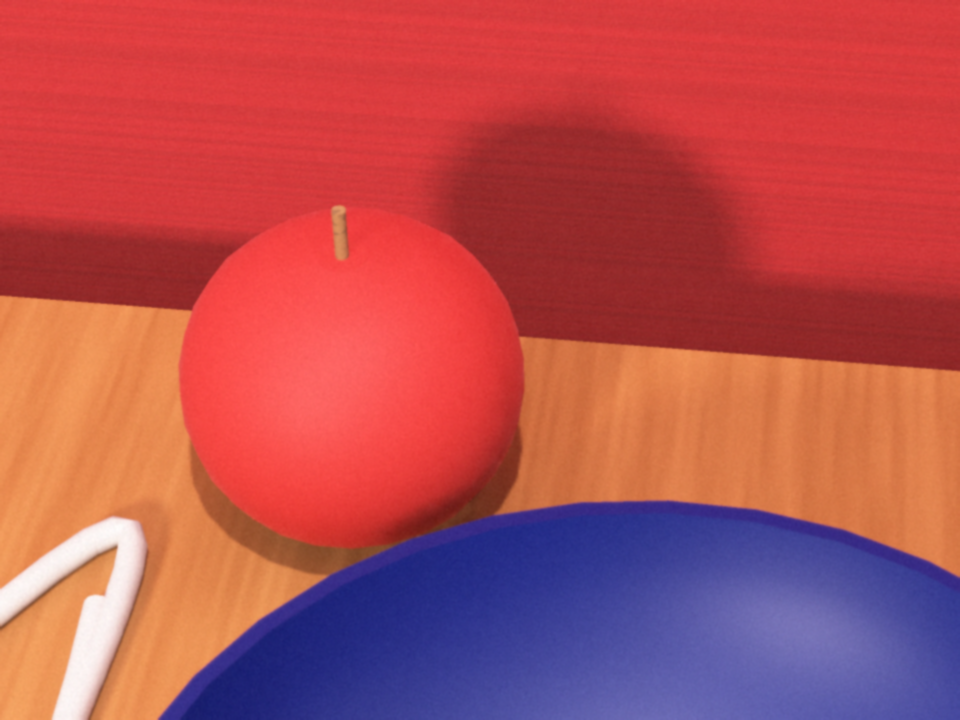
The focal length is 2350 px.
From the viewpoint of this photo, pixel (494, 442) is 415 mm away.
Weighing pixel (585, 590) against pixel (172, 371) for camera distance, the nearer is pixel (585, 590).
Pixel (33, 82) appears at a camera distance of 524 mm.
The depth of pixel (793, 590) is 387 mm.
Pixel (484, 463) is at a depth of 415 mm.
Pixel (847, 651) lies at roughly 385 mm from the camera.
